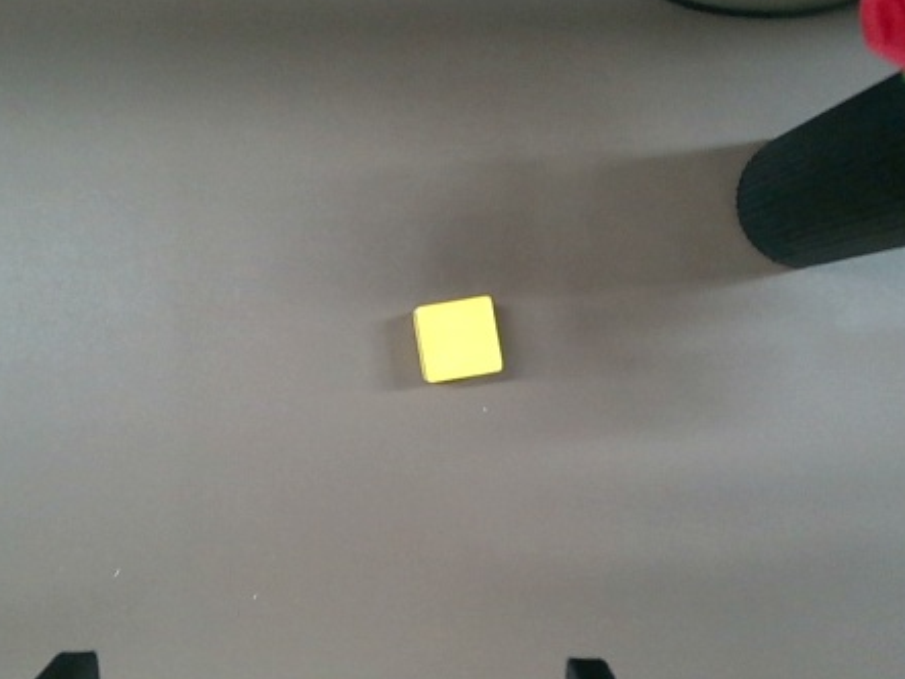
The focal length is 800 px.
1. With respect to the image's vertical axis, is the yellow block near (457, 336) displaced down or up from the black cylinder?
down
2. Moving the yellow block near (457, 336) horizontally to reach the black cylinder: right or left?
right
